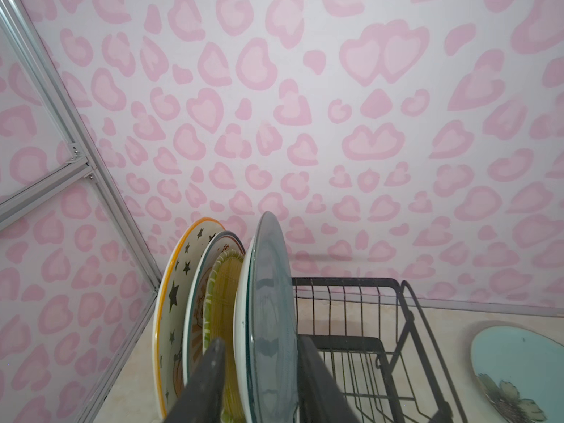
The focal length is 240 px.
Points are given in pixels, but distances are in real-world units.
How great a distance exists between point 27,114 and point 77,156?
0.102 metres

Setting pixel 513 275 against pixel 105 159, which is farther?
pixel 513 275

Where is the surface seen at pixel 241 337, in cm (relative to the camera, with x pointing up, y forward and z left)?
(-8.6, 17.5, 3.0)

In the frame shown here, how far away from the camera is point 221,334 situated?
22.7 centimetres

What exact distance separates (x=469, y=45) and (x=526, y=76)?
0.306 feet

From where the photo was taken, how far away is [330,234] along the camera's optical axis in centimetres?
57.5

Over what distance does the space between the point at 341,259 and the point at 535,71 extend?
431 millimetres

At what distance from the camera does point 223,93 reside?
1.429 ft

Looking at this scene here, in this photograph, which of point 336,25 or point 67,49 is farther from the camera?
point 67,49

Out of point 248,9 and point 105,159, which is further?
point 105,159

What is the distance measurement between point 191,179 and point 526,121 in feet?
1.968

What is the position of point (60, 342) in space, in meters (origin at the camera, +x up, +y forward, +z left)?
(-0.261, 0.468, 0.470)

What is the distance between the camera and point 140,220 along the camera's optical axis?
24.59 inches

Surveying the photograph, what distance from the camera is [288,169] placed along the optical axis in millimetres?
501

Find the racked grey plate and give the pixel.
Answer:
(271, 295)

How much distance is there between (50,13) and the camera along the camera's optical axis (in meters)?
0.384

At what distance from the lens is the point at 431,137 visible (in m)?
0.441

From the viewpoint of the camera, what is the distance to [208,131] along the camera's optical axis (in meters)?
0.476
